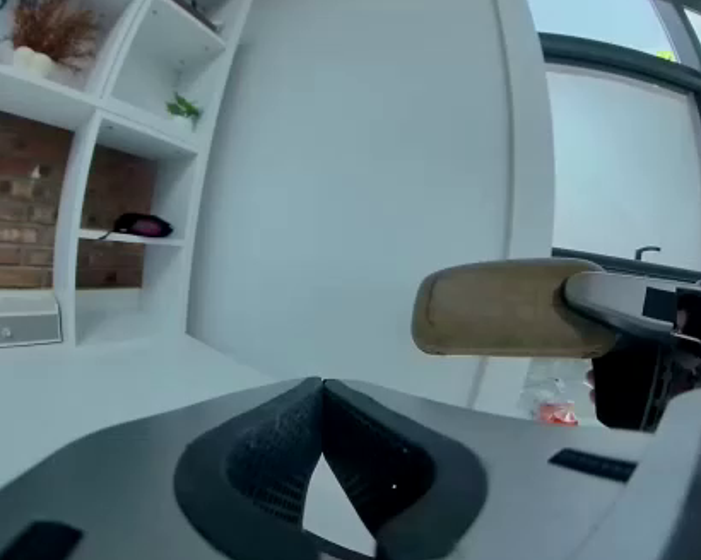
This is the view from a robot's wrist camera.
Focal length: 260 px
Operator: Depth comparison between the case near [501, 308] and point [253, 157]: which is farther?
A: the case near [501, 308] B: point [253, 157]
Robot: B
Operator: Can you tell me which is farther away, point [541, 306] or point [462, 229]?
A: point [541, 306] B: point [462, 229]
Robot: B
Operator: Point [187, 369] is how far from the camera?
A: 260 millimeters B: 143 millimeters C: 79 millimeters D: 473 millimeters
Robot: D
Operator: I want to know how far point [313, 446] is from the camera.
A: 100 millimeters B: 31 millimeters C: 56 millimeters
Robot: A
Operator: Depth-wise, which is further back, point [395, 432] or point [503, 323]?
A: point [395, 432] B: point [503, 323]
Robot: B
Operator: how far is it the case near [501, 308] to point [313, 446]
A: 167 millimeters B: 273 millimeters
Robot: A
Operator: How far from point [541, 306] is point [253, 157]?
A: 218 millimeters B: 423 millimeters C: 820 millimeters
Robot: C
